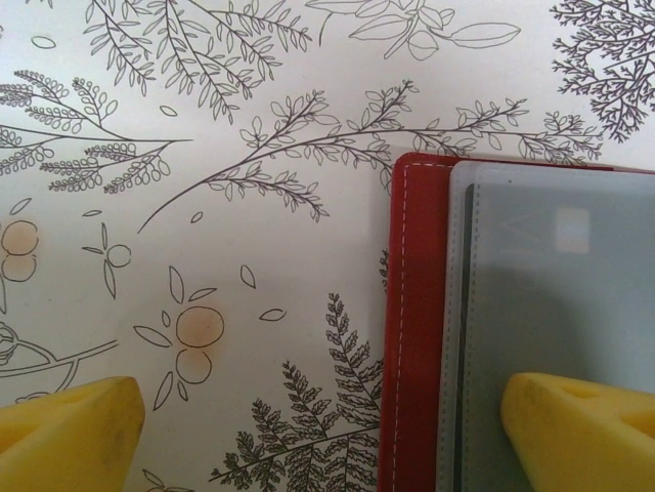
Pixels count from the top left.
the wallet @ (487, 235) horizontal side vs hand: Right.
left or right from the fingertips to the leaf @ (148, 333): Left.
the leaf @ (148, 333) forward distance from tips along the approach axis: 1.5 cm.
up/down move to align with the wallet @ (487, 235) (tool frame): Up by 3.2 cm.
